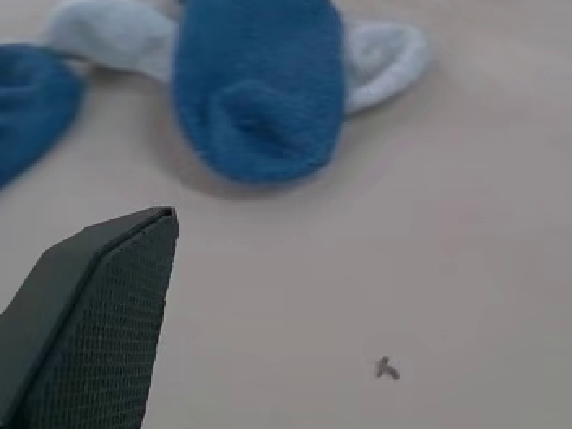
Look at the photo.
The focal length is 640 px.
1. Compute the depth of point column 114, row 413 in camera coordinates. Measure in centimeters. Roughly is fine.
It's roughly 8cm from the lens.
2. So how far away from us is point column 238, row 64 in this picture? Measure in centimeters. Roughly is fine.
Approximately 28cm.
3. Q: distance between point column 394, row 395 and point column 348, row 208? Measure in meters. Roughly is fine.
I'd say 0.08m.
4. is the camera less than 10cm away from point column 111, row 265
Yes.
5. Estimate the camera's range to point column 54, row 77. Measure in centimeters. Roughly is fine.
It's about 30cm away.
